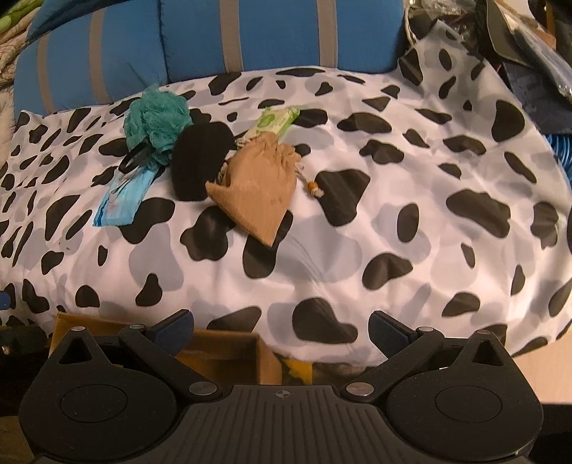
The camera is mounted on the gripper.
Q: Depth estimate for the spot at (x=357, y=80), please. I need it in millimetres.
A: 472 mm.
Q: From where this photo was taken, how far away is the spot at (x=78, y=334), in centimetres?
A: Roughly 7.1 cm.
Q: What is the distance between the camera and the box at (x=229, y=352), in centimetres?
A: Its depth is about 24.9 cm.
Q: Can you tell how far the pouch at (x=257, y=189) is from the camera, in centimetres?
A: The camera is 26.8 cm from the pouch at (x=257, y=189).
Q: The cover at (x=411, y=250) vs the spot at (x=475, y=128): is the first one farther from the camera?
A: No
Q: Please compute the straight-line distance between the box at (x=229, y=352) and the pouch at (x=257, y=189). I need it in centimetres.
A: 16.6 cm
